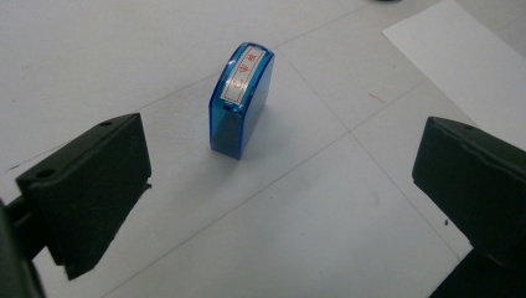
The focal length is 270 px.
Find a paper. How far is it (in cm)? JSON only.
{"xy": [468, 61], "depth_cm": 24.2}
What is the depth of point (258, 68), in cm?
13.6
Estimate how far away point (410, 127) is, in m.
0.204
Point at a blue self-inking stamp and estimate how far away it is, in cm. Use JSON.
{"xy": [240, 93], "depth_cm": 13.1}
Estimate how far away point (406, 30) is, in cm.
24.8
